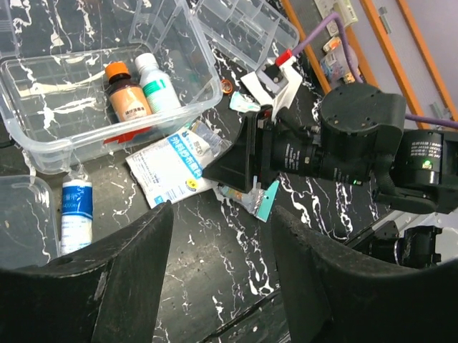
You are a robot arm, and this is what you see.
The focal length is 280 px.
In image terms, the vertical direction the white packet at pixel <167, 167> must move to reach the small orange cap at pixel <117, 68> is up.
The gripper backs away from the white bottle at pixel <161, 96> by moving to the right.
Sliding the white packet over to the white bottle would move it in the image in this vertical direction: up.
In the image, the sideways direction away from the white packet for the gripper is right.
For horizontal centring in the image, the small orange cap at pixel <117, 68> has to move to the right.
